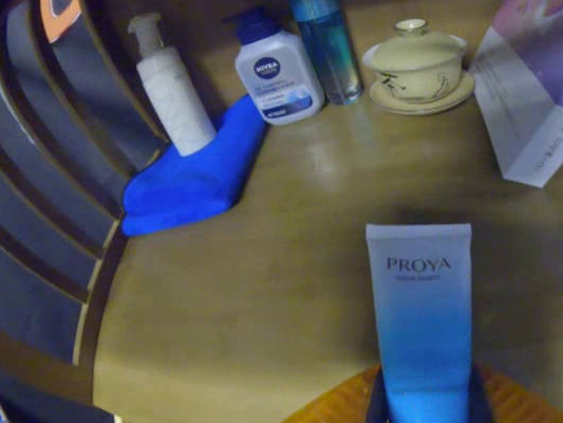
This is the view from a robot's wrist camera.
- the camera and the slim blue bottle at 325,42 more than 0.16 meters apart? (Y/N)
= Y
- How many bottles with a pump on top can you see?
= There are two pump bottles.
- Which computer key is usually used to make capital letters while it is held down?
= The Shift key
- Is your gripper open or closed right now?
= It is closed around something it is holding.
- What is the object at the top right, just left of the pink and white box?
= It is a pale lidded cup sitting on a saucer.
